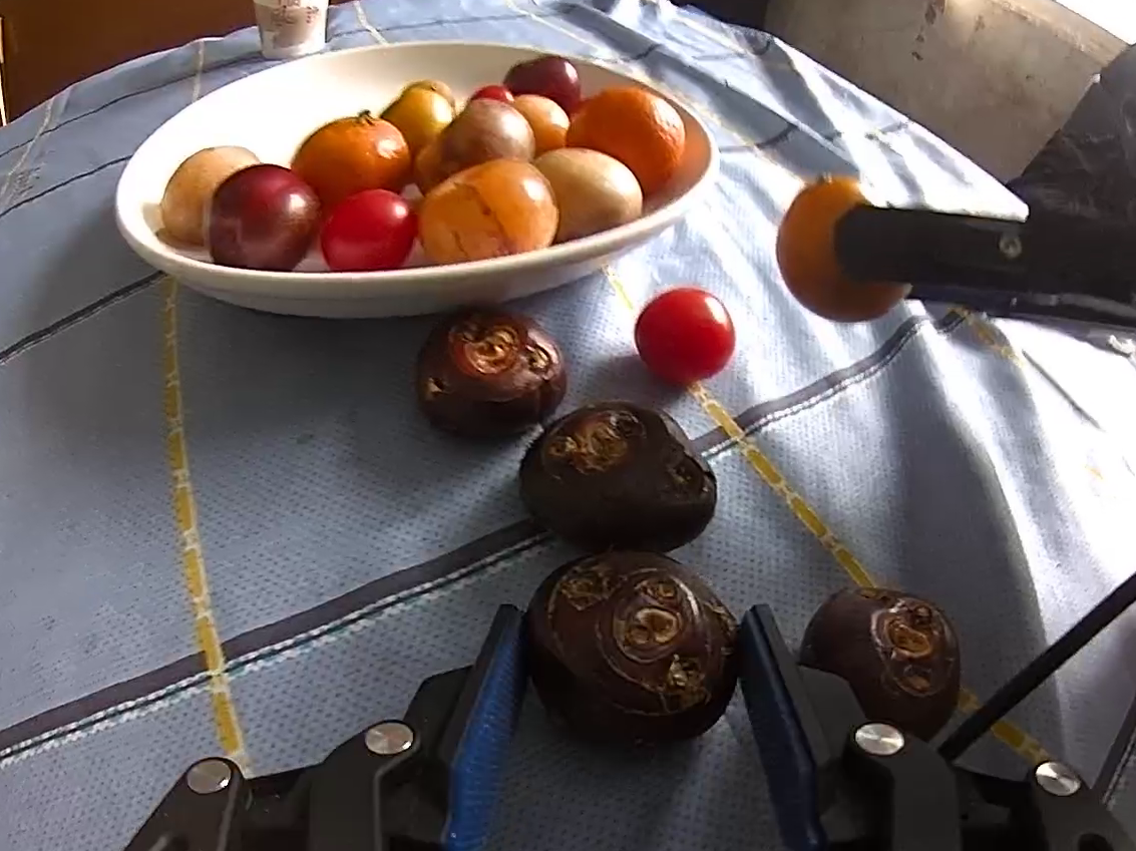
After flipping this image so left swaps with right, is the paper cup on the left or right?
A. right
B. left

A. right

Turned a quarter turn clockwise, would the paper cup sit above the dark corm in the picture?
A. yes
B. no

A. yes

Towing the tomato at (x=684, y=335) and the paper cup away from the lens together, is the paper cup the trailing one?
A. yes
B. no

B. no

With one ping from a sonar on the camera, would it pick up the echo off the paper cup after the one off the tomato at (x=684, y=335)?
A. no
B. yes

B. yes

